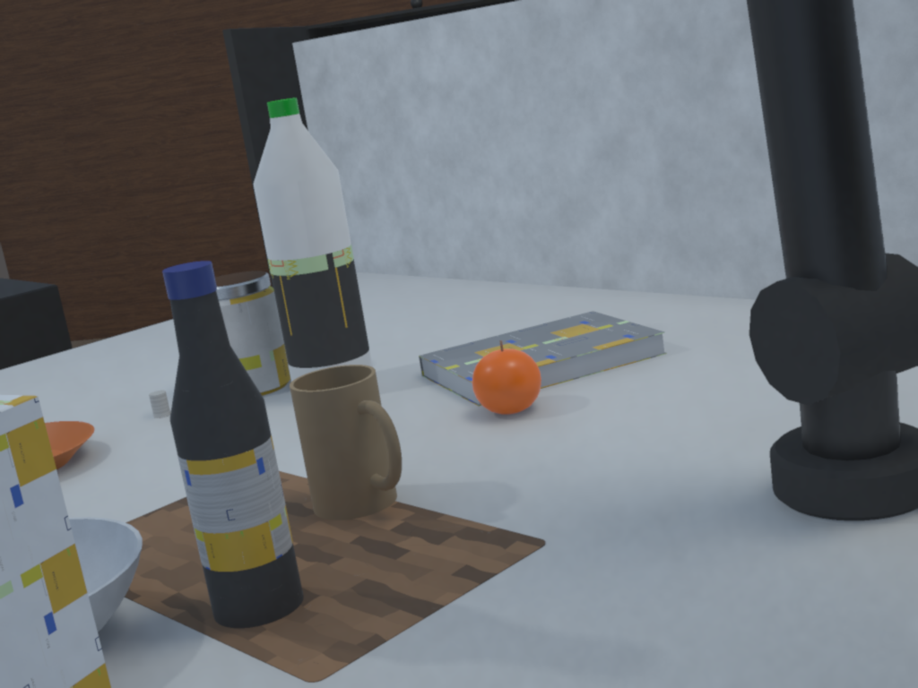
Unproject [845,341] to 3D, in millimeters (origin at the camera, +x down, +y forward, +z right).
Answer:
(-1, 721, 242)

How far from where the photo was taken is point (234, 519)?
718 mm

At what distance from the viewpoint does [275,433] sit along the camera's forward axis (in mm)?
1131

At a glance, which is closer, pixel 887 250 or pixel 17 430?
pixel 17 430

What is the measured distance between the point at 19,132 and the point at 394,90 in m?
3.487

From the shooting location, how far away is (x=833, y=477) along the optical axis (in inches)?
29.57

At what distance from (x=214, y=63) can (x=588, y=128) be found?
129.13 inches

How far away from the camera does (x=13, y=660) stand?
0.564m

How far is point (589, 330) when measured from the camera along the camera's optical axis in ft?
4.069

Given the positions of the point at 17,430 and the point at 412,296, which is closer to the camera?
the point at 17,430

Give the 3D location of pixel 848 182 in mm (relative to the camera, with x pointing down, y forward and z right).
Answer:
(-102, 726, 245)

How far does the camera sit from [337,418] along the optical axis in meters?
0.866

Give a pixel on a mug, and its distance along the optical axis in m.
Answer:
(346, 442), 0.871 m

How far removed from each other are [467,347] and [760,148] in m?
0.400

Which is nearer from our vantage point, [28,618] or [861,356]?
[28,618]

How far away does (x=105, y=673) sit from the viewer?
2.016 feet

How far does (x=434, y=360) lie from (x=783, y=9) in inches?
23.39

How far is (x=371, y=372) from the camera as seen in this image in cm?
90.0
